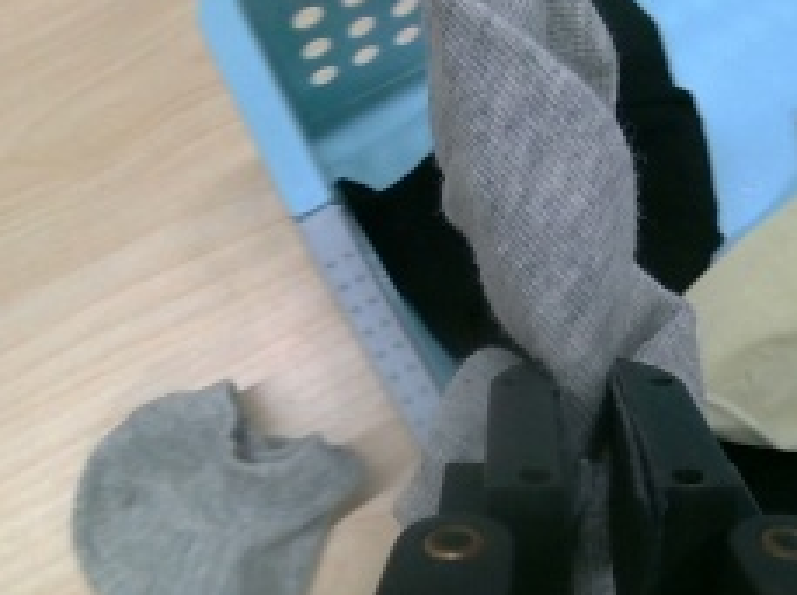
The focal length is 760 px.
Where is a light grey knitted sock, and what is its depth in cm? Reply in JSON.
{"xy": [207, 499], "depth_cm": 22.3}
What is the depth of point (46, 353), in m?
0.241
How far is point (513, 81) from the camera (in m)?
0.089
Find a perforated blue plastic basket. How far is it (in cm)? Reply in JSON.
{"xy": [791, 33], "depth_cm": 28.4}
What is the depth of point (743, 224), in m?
0.274
